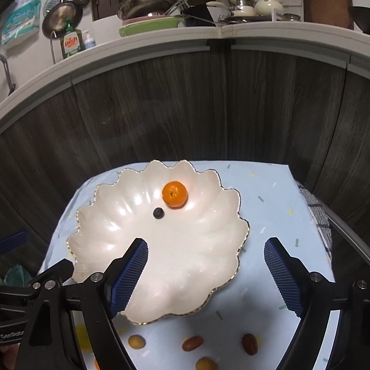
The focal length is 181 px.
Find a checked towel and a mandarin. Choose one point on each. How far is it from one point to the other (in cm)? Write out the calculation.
Checked towel: pixel (319, 221), depth ≈ 29.3 cm
Mandarin: pixel (174, 193), depth ≈ 31.5 cm
Gap across the image ≈ 27.6 cm
Depth gap = 31.5 - 29.3 = 2.2 cm
Distance = sqrt(gap across the image^2 + depth gap^2) = sqrt(27.6^2 + 2.2^2) = 27.7 cm
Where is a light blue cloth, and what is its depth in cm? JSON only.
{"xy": [276, 212], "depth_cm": 31.7}
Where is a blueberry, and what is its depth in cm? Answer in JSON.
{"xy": [158, 213], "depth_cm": 31.9}
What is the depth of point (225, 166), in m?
0.425
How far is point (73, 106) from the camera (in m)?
0.334
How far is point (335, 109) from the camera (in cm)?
25.0
